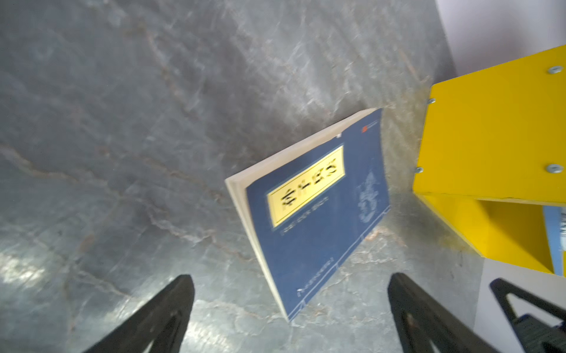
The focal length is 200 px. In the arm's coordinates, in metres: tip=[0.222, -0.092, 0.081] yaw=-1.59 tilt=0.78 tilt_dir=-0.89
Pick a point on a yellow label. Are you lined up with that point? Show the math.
Yellow label: at (315, 179)
Going straight down, the gripper lands at: (227, 244)
Error right in the image ≈ 0.072 m
Error up in the image ≈ 0.045 m
Image right, in the arm's axes = (cos(yaw), sin(yaw)) = (cos(-1.59), sin(-1.59)) = (-0.019, -1.000)
Image up, in the arm's axes = (-sin(yaw), cos(yaw)) = (1.000, -0.019)
Move = error right × image right + error up × image up = 0.072 × (-0.019, -1.000) + 0.045 × (1.000, -0.019) = (0.044, -0.073) m
New position = tip + move = (0.222, -0.092) + (0.044, -0.073) = (0.266, -0.165) m
Distance to move = √(0.044² + (-0.073)²) = 0.085 m
Lined up (within 0.02 m)? 0.085 ≥ 0.02, so no
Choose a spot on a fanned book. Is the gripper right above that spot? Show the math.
Fanned book: at (311, 197)
Going straight down, the gripper lands at: (227, 244)
Error right in the image ≈ 0.070 m
Error up in the image ≈ 0.030 m
Image right, in the arm's axes = (cos(yaw), sin(yaw)) = (cos(-1.59), sin(-1.59)) = (-0.019, -1.000)
Image up, in the arm's axes = (-sin(yaw), cos(yaw)) = (1.000, -0.019)
Move = error right × image right + error up × image up = 0.070 × (-0.019, -1.000) + 0.030 × (1.000, -0.019) = (0.029, -0.071) m
New position = tip + move = (0.222, -0.092) + (0.029, -0.071) = (0.251, -0.163) m
Distance to move = √(0.029² + (-0.071)²) = 0.077 m
Lined up (within 0.02 m)? 0.077 ≥ 0.02, so no
